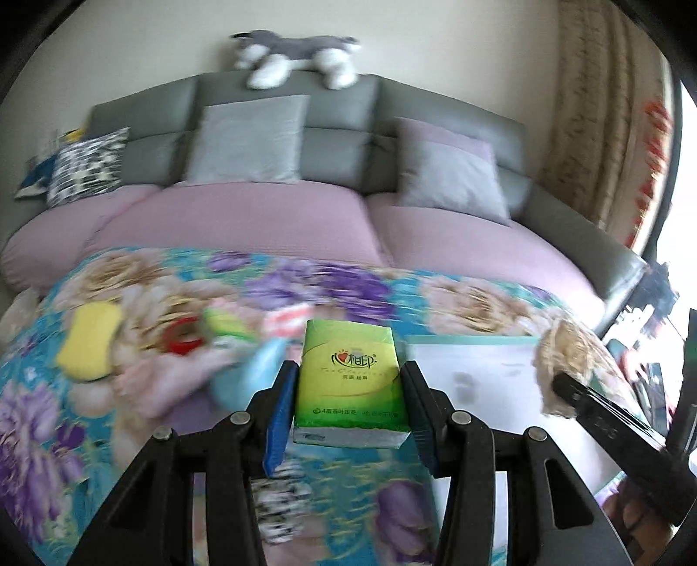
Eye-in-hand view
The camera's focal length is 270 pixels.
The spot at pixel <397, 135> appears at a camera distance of 0.834 m.
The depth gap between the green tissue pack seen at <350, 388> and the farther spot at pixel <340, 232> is 0.438 m.
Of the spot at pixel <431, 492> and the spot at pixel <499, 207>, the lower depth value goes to the spot at pixel <431, 492>.
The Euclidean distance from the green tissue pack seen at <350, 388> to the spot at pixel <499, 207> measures 0.917 m.
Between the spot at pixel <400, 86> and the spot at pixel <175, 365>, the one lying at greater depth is the spot at pixel <400, 86>.
